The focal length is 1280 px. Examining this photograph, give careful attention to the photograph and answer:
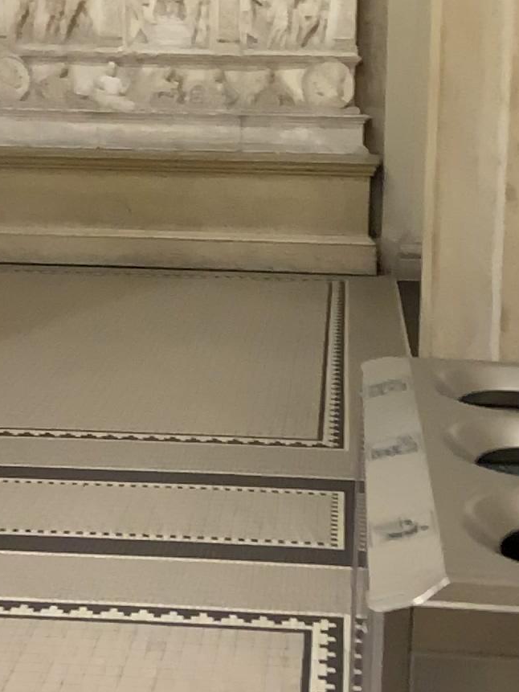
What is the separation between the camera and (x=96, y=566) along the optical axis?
148 inches

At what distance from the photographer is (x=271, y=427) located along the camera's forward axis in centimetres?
485

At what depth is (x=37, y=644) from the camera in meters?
3.33

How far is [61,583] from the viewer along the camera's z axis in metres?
3.65

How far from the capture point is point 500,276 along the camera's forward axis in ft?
11.8

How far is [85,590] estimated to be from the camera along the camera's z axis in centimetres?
361

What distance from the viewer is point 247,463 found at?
14.9ft
